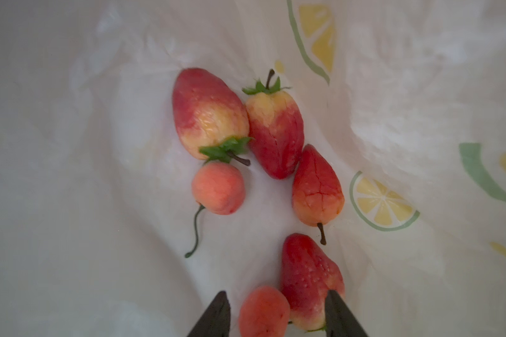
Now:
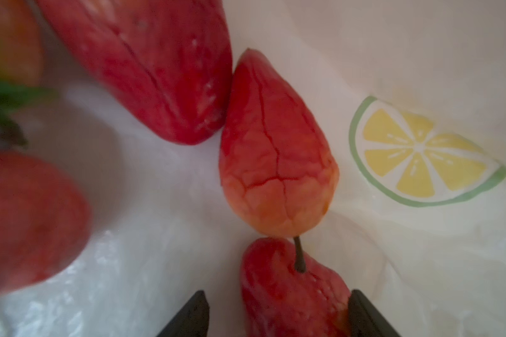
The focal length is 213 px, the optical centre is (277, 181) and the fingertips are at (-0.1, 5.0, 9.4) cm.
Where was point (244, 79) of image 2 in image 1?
[307, 155]
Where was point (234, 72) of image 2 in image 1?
[302, 152]
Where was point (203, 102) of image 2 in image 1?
[289, 162]
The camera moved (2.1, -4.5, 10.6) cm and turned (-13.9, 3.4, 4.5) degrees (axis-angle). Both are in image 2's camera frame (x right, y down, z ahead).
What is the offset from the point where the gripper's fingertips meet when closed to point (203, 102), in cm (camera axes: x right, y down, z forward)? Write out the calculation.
In image 1: (289, 162)
Lens distortion: small
With the camera's turn undone = (289, 162) rotated by (13.9, -3.4, -4.5) degrees = (273, 107)
Shift in x = 273 - 203 = 70 px
Pixels from centre = 273 - 277 = -4 px
Depth = (focal length * move right - pixels from centre * move ahead) / shift = (213 * 2.1 - (-4) * 10.6) / 70 = (447.3 - (-42.4)) / 70 = 489.7 / 70 = 7.0 cm
Right of the camera = (x - centre x) * depth / focal length = (203 - 277) * 7.0 / 213 = -2.4 cm
Down from the camera = (y - centre y) * depth / focal length = (102 - 181) * 7.0 / 213 = -2.6 cm
From the fingertips = (right, down, depth) - fingertips = (-2.4, -2.6, 7.0) - (-0.1, 5.0, 9.4) = (-2.3, -7.6, -2.4) cm
Is that point where the fingertips would close? no
